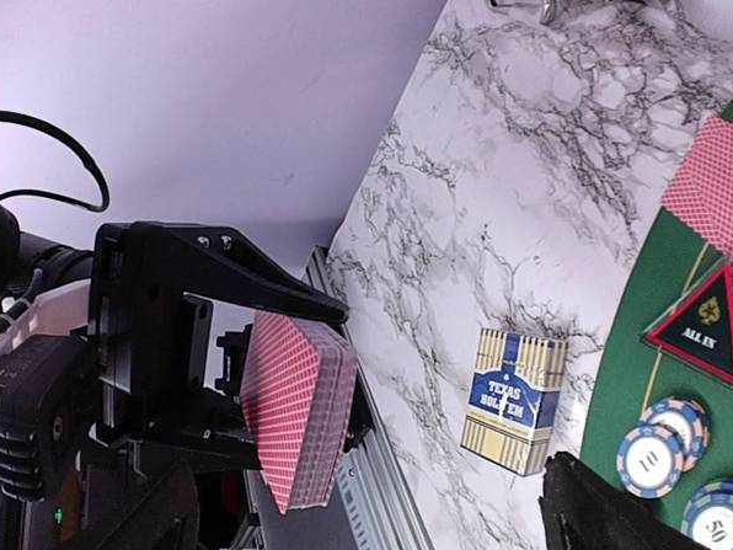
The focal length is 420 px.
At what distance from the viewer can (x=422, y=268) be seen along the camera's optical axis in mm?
409

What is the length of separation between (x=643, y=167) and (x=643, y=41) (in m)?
0.09

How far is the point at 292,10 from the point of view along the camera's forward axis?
1.419 ft

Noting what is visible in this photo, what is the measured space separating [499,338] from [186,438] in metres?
0.21

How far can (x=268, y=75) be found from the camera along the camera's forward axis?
0.48 meters

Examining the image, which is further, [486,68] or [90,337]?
[486,68]

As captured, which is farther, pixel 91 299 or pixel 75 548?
pixel 91 299

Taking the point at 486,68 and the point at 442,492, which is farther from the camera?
the point at 486,68

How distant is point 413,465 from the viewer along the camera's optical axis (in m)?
0.36

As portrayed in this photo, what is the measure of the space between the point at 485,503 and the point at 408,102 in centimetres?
43.1

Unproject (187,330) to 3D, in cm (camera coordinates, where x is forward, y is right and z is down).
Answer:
(19.0, -8.6, 2.6)

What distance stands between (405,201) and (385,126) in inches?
6.87

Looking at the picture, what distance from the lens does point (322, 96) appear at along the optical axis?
520 millimetres

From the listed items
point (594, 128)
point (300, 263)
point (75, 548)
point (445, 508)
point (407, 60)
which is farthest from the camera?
point (300, 263)

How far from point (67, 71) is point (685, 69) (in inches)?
23.64

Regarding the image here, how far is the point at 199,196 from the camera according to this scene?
0.56 meters

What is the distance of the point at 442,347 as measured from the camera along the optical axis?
0.36 metres

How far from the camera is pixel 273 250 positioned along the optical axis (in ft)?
2.15

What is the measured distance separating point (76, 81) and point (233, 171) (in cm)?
24.7

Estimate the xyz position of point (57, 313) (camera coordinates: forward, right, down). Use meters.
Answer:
(0.129, -0.115, 0.014)

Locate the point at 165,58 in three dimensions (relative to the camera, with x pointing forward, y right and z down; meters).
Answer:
(0.420, -0.239, -0.257)

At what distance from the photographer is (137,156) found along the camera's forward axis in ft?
1.60

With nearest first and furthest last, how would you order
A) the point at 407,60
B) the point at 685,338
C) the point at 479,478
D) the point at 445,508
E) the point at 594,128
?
the point at 685,338 → the point at 594,128 → the point at 479,478 → the point at 445,508 → the point at 407,60
